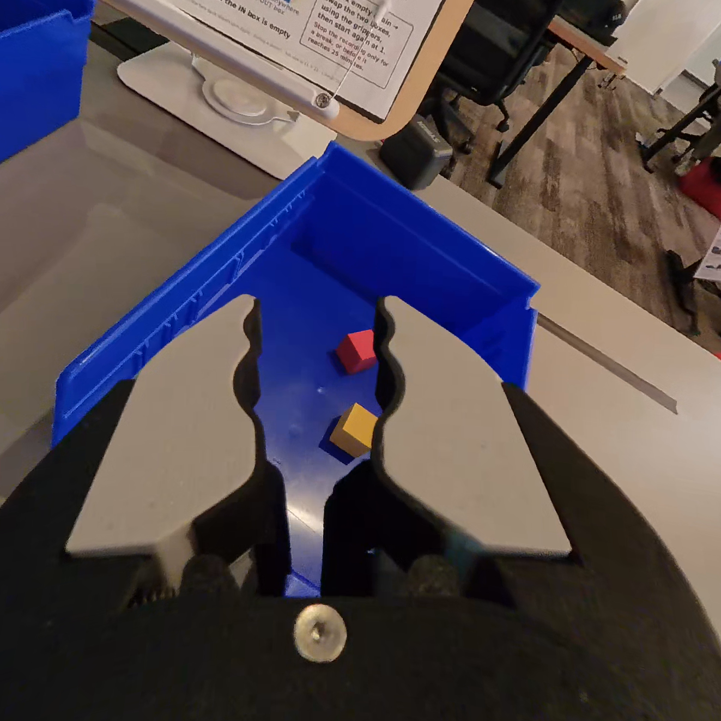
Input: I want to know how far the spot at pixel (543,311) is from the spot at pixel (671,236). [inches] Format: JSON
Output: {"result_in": 127.4}
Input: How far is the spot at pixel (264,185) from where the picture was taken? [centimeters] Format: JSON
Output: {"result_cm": 44.1}
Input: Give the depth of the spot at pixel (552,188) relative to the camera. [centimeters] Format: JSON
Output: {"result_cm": 268.8}
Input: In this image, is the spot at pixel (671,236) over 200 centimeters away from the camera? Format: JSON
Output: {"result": true}
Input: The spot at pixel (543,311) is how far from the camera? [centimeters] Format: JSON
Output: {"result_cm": 55.8}
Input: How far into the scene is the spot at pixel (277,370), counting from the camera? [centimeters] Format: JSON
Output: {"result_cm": 33.8}
